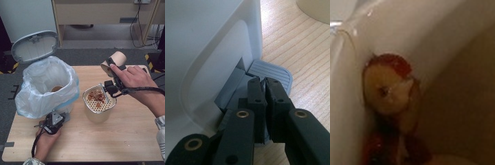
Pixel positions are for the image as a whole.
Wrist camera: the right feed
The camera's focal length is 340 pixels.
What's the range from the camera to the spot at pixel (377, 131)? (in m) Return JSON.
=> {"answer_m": 0.107}
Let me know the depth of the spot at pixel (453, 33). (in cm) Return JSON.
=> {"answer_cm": 11.1}
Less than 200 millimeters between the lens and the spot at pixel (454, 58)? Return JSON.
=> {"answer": true}
